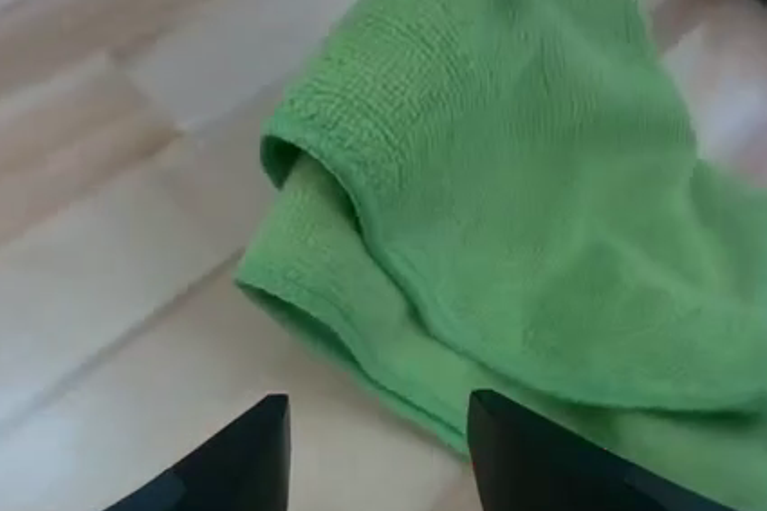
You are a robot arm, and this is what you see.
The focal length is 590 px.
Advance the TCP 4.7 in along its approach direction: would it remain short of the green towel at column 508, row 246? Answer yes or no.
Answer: no
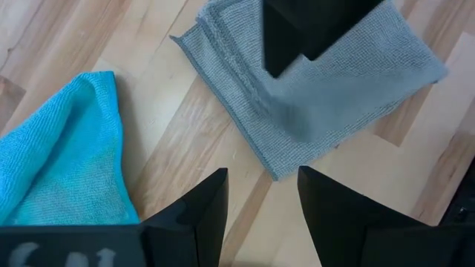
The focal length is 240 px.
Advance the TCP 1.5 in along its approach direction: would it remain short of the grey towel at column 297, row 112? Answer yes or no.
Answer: yes
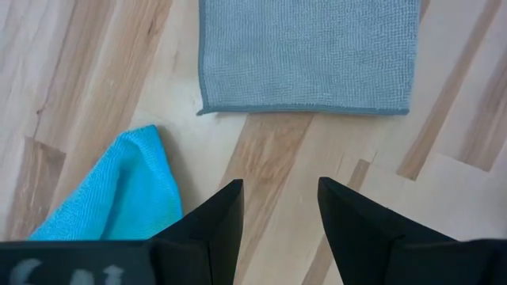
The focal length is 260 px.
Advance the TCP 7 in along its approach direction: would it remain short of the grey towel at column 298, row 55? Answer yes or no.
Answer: no
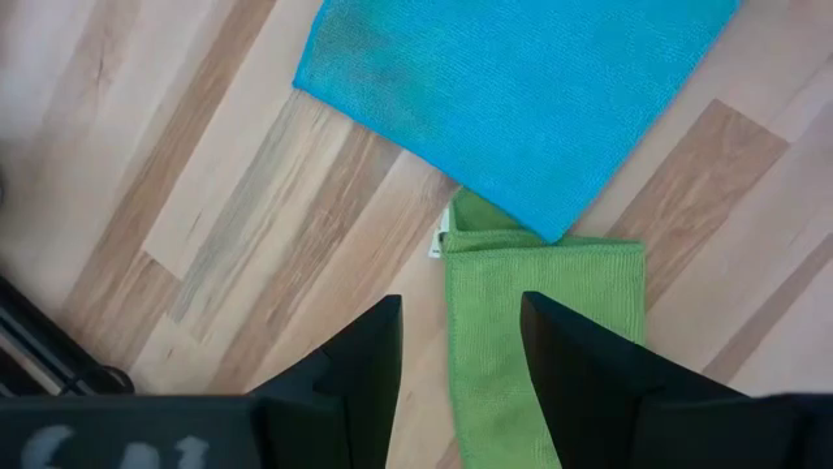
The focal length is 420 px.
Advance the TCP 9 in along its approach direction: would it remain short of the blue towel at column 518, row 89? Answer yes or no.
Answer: no
